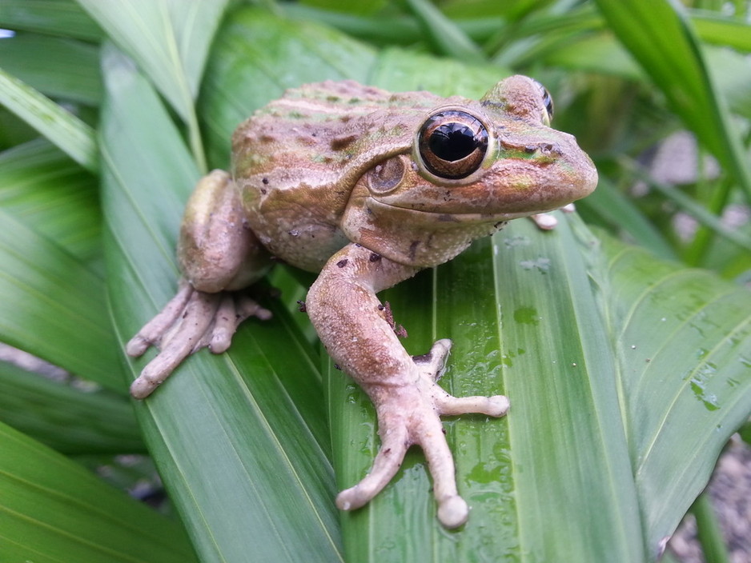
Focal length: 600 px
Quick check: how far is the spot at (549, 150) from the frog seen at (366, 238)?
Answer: approximately 0.9 inches
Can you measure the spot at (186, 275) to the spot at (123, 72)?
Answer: approximately 1.6 inches
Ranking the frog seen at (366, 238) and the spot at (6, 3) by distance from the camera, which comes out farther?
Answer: the spot at (6, 3)
